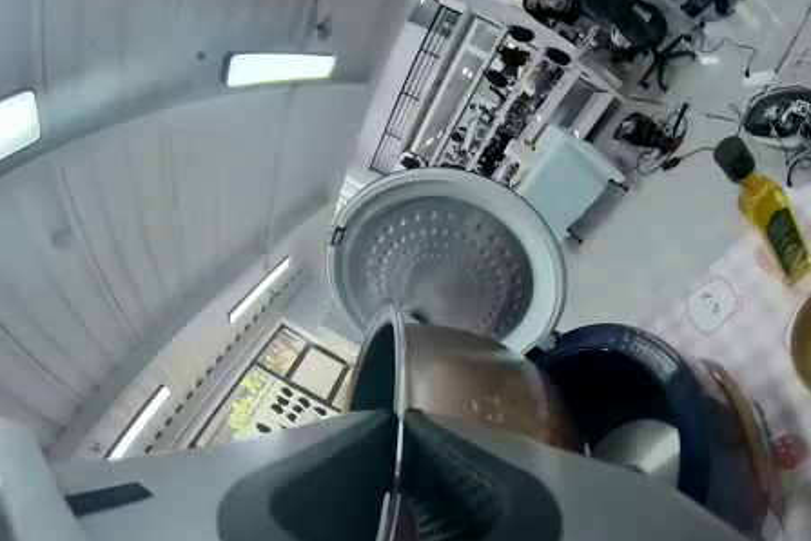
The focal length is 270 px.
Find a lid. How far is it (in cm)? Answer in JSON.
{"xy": [450, 245], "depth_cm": 28.2}
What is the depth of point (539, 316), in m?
0.280
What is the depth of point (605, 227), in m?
1.696
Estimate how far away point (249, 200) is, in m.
2.593
